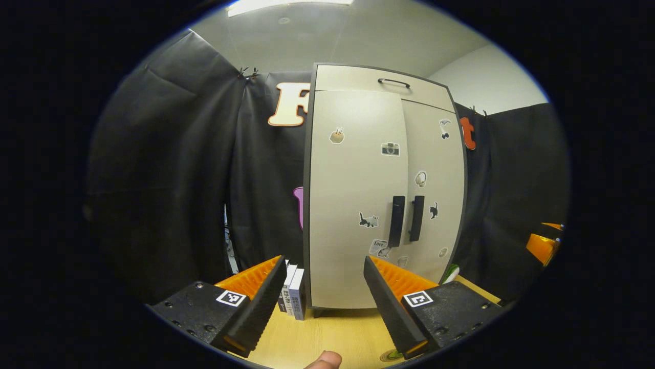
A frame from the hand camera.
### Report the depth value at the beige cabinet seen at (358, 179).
It's about 40 centimeters away.

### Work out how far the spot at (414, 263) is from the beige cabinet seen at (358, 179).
approx 35 centimeters

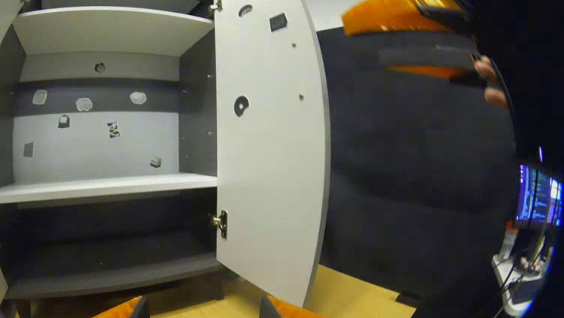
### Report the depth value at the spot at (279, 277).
It's about 33 centimeters away.

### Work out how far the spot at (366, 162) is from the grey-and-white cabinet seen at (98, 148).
approx 105 centimeters

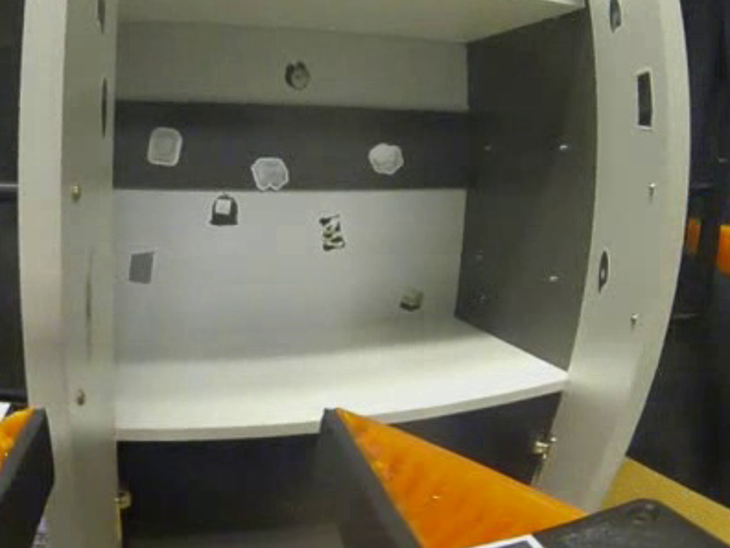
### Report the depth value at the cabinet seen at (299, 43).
It's about 68 centimeters away.

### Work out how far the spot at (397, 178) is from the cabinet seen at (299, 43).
approx 24 centimeters

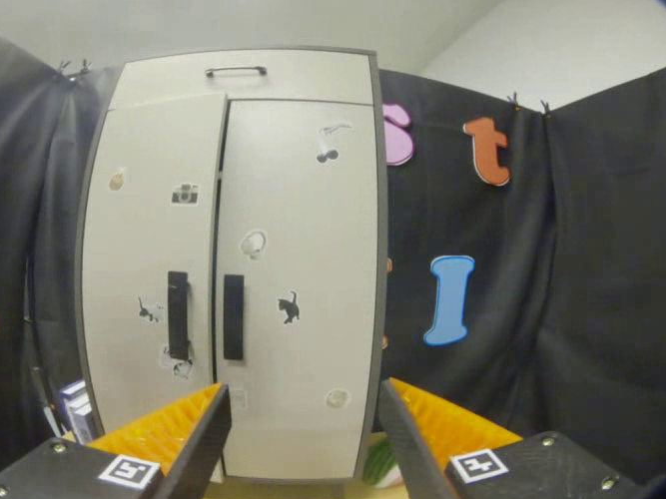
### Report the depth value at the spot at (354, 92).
It's about 53 centimeters away.

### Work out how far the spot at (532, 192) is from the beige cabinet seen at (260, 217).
approx 100 centimeters

